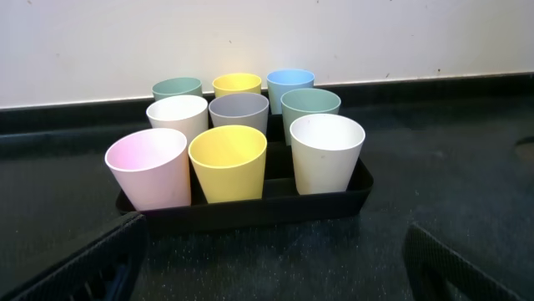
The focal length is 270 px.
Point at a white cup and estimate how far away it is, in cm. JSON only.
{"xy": [328, 152], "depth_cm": 24.8}
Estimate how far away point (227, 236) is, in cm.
27.8
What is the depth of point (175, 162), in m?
0.244
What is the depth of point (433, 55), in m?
0.482
